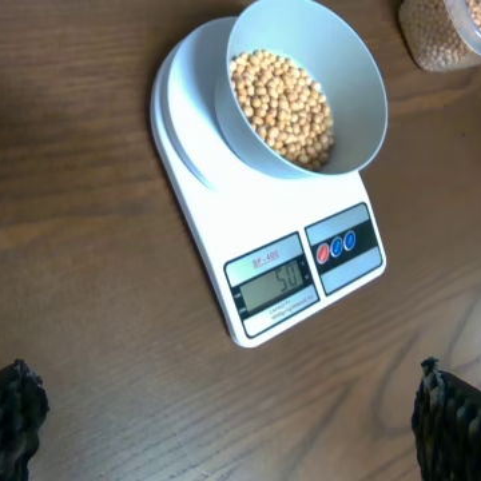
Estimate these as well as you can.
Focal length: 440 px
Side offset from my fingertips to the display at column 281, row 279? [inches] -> Right by 1.4 inches.
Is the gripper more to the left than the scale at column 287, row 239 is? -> Yes.
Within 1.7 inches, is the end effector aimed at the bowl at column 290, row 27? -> No.
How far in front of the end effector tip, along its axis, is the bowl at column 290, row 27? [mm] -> 260 millimeters.
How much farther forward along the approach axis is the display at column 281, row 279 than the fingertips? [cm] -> 19.7 centimeters.
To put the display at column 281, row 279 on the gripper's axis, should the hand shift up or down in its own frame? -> Down.
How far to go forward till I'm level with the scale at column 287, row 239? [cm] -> 21.5 centimeters.
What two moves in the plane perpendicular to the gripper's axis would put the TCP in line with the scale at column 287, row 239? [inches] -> Right by 1.6 inches / down by 2.6 inches.
